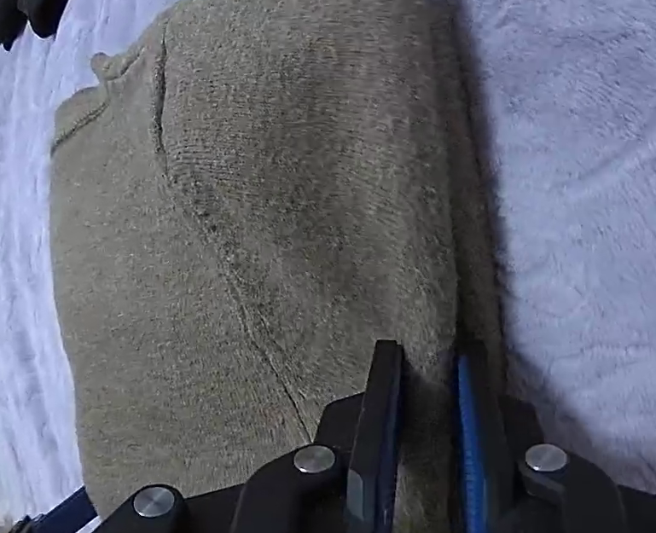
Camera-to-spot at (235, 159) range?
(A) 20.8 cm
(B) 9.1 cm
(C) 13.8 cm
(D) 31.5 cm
C
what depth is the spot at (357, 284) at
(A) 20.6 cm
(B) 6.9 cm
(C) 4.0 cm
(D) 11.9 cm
D
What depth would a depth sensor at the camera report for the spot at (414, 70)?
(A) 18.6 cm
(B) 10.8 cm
B
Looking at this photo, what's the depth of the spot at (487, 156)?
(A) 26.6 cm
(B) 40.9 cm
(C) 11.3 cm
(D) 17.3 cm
C
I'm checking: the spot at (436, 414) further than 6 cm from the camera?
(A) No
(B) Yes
B
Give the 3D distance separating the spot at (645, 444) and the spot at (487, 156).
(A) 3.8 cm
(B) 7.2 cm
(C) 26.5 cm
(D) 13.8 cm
B
